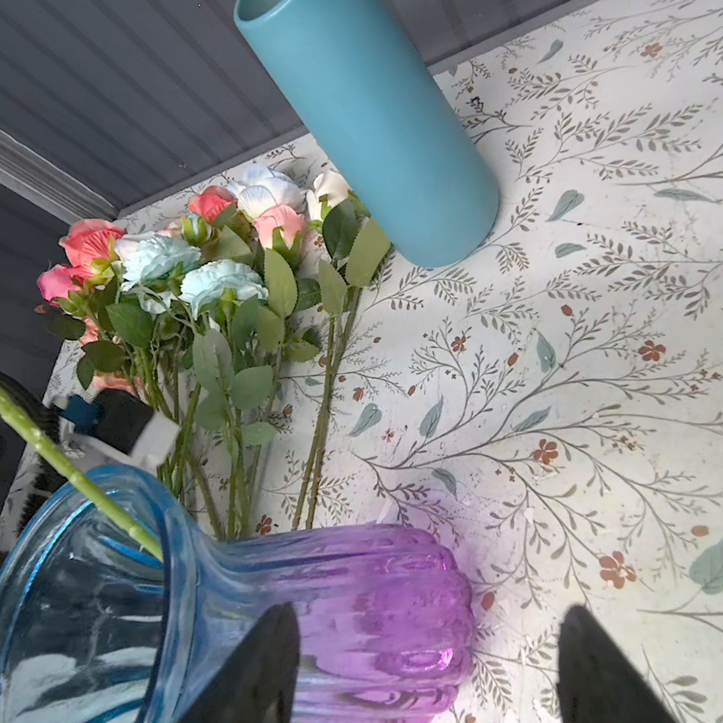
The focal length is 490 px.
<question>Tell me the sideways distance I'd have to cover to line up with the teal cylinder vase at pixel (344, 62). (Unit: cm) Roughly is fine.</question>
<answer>4 centimeters left.</answer>
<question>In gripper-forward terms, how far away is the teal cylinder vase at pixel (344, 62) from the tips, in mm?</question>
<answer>251 millimeters.</answer>
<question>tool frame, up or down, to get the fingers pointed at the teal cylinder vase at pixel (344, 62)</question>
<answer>Up.</answer>
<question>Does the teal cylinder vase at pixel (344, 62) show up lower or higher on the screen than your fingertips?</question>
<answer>Higher.</answer>
